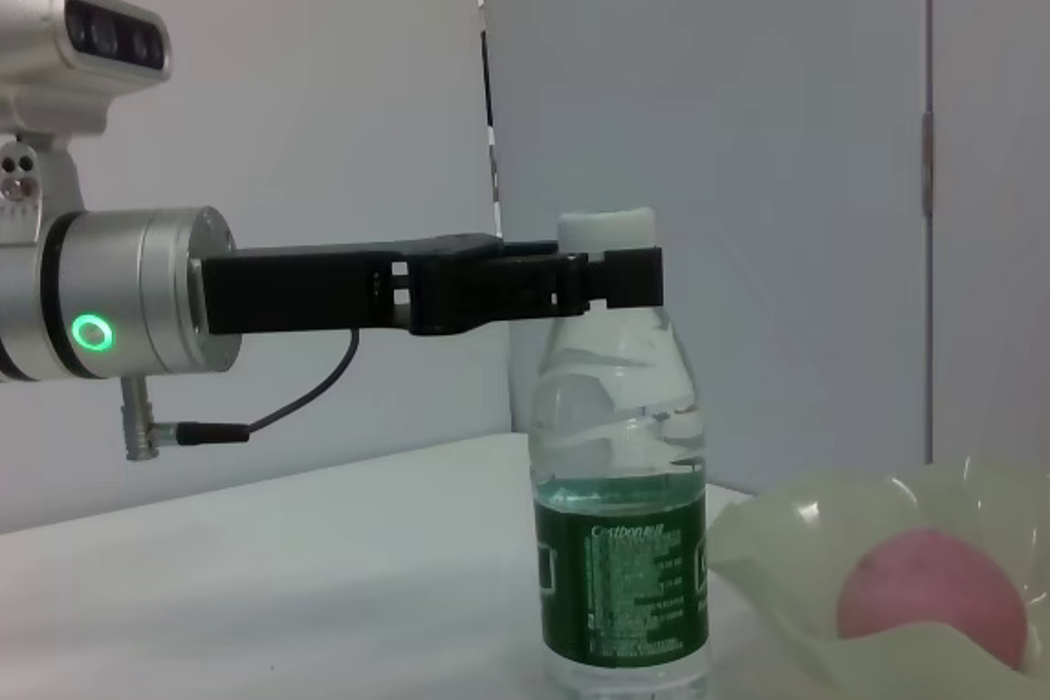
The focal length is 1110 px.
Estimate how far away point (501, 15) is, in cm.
81.0
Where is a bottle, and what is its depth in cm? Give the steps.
Position in the image: (618, 466)
Endpoints: (538, 526), (705, 520)
Span in the image = √((705 - 538)² + (526 - 520)²) = 167 px
True span ≈ 5.5 cm
Distance = focal length · true span / span in the image = 1110 · 5.5 / 167 = 36.6 cm
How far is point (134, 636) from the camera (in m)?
0.518
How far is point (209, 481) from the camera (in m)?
0.791
